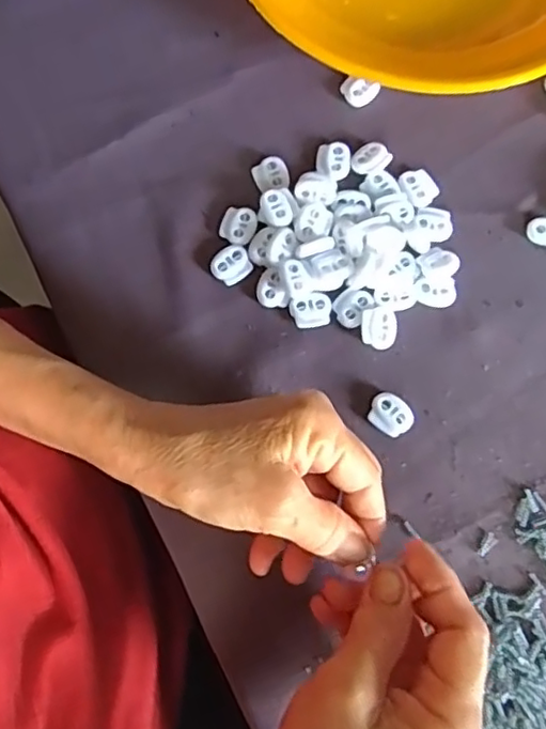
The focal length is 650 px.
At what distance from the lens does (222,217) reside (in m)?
0.360

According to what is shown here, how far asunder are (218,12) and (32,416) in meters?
0.269

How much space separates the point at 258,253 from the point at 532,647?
0.237m

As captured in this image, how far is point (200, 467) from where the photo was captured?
0.254m

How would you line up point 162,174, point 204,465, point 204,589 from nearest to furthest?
point 204,465 < point 204,589 < point 162,174

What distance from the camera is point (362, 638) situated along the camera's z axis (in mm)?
265

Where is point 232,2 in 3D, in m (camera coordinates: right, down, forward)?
(-0.025, -0.219, 0.382)

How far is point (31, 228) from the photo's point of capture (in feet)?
1.153

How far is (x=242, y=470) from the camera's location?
0.254 m

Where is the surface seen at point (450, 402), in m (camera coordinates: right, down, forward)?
(0.092, 0.019, 0.348)

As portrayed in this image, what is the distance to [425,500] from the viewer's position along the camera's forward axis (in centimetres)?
33.8

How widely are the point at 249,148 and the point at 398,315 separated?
12.9cm

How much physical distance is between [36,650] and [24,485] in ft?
0.232

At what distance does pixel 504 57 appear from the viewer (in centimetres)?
36.2

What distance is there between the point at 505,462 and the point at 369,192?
162 mm

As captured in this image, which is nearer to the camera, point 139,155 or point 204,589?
point 204,589

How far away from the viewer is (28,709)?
0.273 meters

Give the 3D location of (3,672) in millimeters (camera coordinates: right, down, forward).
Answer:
(-113, 129, 272)

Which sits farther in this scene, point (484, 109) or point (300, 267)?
point (484, 109)

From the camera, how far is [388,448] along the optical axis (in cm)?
34.2

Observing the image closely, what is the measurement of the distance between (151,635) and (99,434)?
0.437ft

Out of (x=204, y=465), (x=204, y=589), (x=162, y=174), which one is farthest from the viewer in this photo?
(x=162, y=174)

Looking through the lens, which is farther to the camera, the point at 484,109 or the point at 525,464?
the point at 484,109
